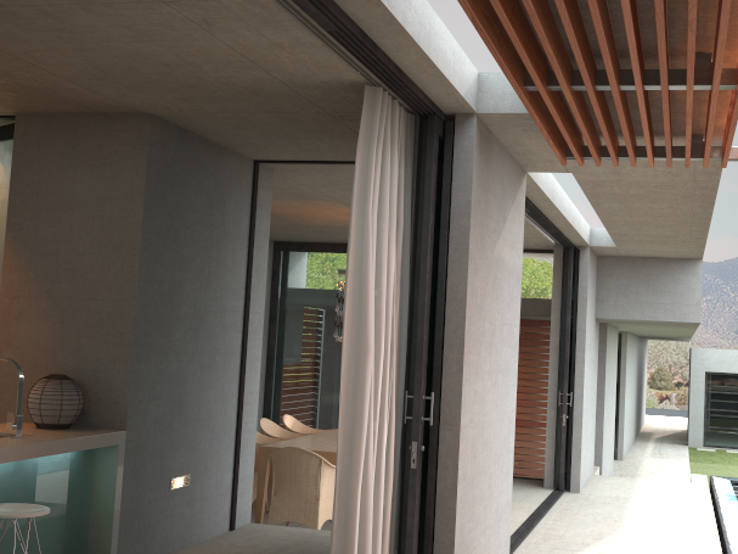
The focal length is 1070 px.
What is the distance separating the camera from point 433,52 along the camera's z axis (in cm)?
530

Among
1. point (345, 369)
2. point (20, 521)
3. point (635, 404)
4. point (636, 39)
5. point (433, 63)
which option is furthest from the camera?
point (635, 404)

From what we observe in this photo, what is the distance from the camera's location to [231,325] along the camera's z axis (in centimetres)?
843

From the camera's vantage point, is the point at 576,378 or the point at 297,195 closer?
the point at 297,195

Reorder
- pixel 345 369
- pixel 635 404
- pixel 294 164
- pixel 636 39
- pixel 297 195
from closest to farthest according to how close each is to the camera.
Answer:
1. pixel 636 39
2. pixel 345 369
3. pixel 294 164
4. pixel 297 195
5. pixel 635 404

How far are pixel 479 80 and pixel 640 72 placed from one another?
2.00 metres

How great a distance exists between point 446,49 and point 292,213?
7054 mm

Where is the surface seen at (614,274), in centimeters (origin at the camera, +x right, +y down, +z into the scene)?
(360, -4, 1561)

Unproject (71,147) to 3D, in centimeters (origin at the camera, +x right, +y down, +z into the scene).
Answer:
(-197, -86, 719)

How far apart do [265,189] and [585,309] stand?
6597 millimetres

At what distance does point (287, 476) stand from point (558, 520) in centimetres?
363

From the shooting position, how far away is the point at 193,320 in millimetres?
7791

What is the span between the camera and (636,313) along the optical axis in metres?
15.5

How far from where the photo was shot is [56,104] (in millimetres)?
6942

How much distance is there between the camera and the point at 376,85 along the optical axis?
5803mm

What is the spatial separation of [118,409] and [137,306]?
668 millimetres

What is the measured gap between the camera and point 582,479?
14557 millimetres

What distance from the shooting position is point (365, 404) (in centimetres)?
572

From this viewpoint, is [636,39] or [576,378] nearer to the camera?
[636,39]

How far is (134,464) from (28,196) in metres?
1.91

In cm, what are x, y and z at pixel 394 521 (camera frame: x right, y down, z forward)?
(15, 142, 631)

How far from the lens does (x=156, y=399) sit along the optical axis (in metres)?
7.29

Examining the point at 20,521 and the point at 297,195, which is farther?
the point at 297,195
